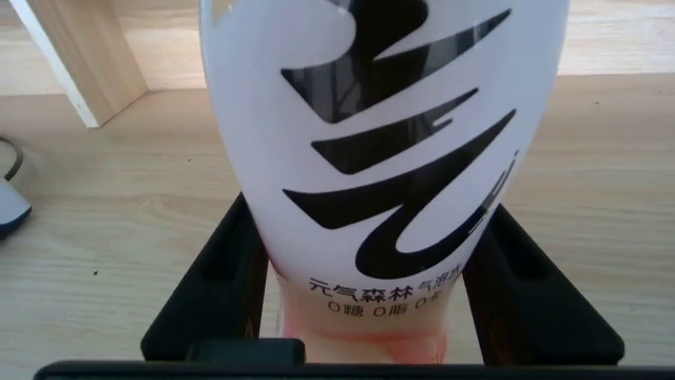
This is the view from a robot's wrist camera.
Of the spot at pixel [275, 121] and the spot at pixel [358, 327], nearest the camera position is the spot at pixel [275, 121].
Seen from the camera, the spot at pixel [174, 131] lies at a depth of 36.7 centimeters.
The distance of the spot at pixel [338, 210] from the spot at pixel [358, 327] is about 4.0 centimeters.
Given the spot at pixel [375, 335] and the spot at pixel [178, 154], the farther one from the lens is the spot at pixel [178, 154].
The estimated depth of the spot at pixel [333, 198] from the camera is 6.9 centimeters.
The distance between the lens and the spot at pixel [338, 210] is 7.0 centimeters.
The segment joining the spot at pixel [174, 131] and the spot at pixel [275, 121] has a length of 34.9 centimeters.
